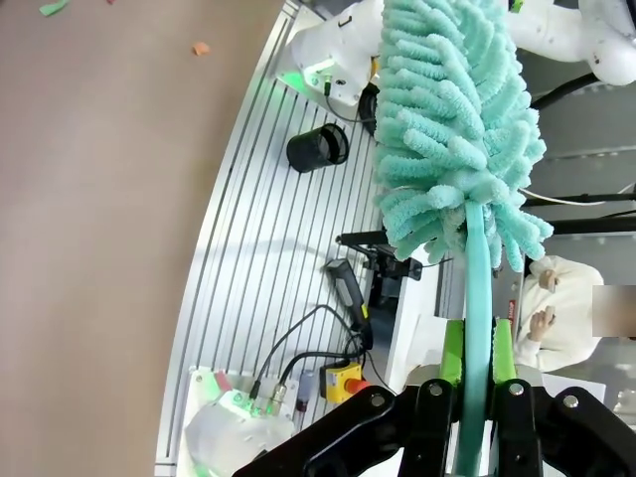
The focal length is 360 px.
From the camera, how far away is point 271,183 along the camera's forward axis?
21.73 inches

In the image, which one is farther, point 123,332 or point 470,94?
point 123,332

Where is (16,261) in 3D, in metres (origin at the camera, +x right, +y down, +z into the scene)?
(-0.319, 0.005, 0.273)

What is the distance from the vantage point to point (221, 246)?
493 mm

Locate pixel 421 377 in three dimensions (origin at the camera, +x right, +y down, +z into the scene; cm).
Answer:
(3.3, 4.1, 11.5)

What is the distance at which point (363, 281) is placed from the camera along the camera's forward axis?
0.679 meters

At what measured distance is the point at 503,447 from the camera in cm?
7.2

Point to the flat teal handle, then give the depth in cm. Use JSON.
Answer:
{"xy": [477, 288], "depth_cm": 12.8}

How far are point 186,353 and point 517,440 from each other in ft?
1.503

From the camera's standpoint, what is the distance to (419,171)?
148mm

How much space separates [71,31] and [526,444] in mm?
561

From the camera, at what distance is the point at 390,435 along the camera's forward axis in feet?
0.317

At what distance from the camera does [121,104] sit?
0.383 metres

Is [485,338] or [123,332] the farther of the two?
[123,332]

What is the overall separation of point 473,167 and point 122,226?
392mm

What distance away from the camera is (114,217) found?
0.377 m

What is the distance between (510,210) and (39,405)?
0.443m
